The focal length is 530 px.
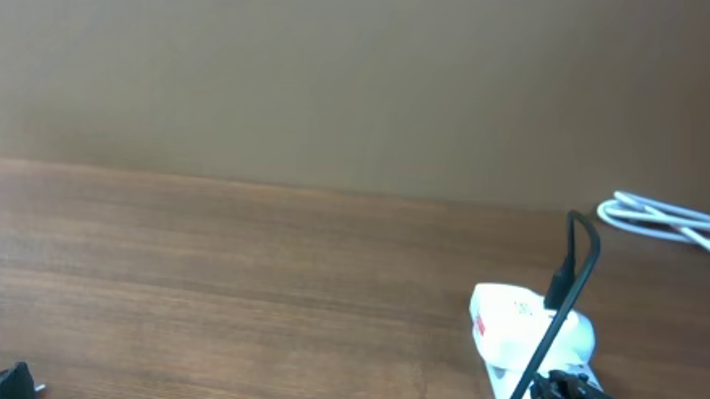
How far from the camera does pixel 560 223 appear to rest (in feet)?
2.061

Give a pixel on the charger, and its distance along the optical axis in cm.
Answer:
(562,289), 35.4 cm

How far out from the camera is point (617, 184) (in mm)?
640

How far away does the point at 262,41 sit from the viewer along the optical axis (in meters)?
0.561

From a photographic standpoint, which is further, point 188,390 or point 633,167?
point 633,167

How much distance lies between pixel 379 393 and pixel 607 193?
42.4 centimetres

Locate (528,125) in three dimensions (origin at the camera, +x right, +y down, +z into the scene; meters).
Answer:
(0.188, -0.082, 0.607)

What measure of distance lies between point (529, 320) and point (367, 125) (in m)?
0.317

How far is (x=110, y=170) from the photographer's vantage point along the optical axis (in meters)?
0.612

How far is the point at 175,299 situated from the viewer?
405 millimetres

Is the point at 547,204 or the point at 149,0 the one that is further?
the point at 547,204

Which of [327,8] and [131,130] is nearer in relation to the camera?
[327,8]

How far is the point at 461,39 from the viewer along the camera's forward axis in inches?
22.25

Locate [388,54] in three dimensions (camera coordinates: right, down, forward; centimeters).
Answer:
(3.4, -15.5, 57.0)

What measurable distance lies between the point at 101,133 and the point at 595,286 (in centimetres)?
55.9

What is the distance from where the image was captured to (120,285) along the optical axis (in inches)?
16.23

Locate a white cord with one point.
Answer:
(704, 228)

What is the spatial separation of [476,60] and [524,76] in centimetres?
5.5

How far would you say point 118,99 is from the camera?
1.921 ft
